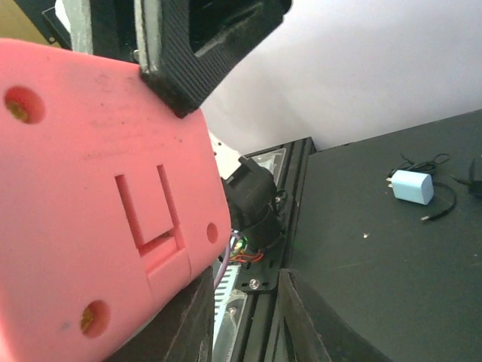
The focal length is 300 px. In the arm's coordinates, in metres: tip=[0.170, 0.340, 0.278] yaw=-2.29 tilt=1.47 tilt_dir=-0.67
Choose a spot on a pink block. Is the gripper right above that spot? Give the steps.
Pink block: pixel (114, 211)
Going straight down, the gripper lands at: (246, 284)
Offset right in the image ≈ -0.004 m
Offset up in the image ≈ -0.018 m (as if seen from straight overhead; perspective puts the point's pixel above the landing spot)
Image right, in the arm's axes = (cos(yaw), sin(yaw)) = (cos(-2.29), sin(-2.29)) = (-0.659, -0.752)
Image up, in the arm's axes = (-sin(yaw), cos(yaw)) = (0.752, -0.659)
Move = offset right × image right + offset up × image up = -0.004 × (-0.659, -0.752) + (-0.018) × (0.752, -0.659) = (-0.011, 0.015) m
Target = tip + move = (0.170, 0.340) + (-0.011, 0.015) = (0.159, 0.355) m
Length of the move = √((-0.011)² + 0.015²) = 0.019 m
Lined up (within 0.02 m)? 0.019 < 0.02, so yes
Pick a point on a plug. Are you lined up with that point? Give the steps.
Plug: pixel (412, 186)
Going straight down, the gripper lands at: (246, 284)
Offset right in the image ≈ 0.146 m
Offset up in the image ≈ 0.277 m
Image right, in the arm's axes = (cos(yaw), sin(yaw)) = (cos(-2.29), sin(-2.29)) = (-0.659, -0.752)
Image up, in the arm's axes = (-sin(yaw), cos(yaw)) = (0.752, -0.659)
Move = offset right × image right + offset up × image up = 0.146 × (-0.659, -0.752) + 0.277 × (0.752, -0.659) = (0.112, -0.292) m
Target = tip + move = (0.170, 0.340) + (0.112, -0.292) = (0.282, 0.048) m
Length of the move = √(0.112² + (-0.292)²) = 0.313 m
Lined up (within 0.02 m)? 0.313 ≥ 0.02, so no
